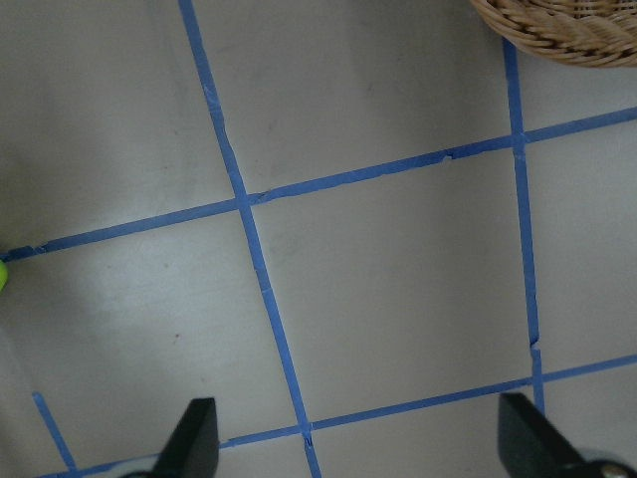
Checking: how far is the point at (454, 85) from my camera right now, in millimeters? 368 mm
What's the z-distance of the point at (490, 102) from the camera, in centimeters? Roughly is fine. 37 cm
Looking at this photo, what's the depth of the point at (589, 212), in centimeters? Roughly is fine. 40 cm
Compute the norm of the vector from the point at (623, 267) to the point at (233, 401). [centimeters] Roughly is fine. 39 cm
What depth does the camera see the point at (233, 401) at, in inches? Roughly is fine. 18 in
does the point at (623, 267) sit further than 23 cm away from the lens yep
